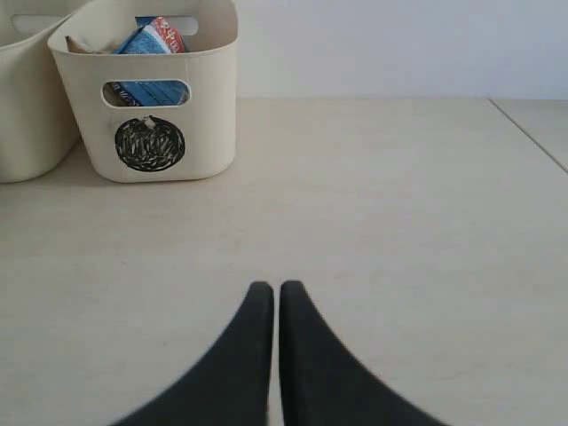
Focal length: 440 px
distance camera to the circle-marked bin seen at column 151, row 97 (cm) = 41.6
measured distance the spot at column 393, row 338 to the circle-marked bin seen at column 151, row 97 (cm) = 30.0
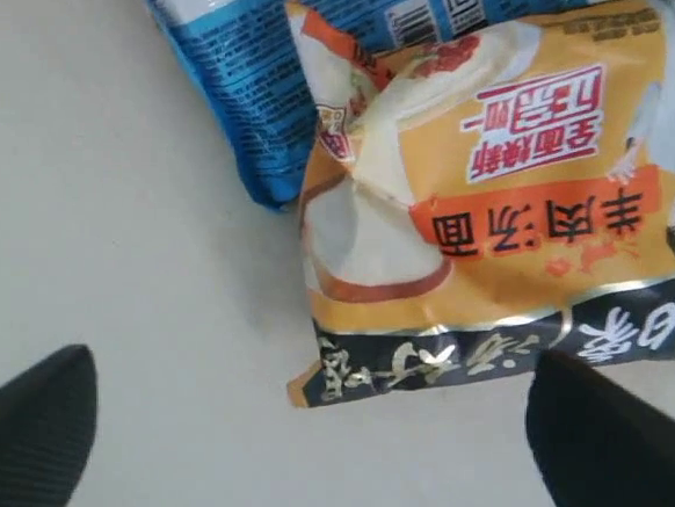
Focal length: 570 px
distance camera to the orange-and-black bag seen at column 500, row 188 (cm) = 18.2
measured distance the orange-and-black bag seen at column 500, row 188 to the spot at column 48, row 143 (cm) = 17.7
